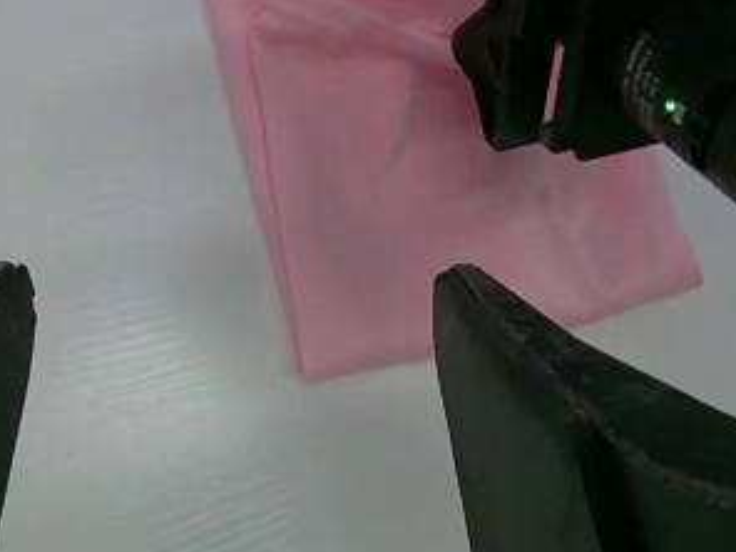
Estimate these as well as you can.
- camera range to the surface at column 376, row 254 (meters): 0.438
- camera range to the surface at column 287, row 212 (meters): 0.425
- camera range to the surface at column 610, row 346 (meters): 0.493
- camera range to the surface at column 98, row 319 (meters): 0.381
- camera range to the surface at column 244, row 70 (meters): 0.434
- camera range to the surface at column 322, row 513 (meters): 0.406
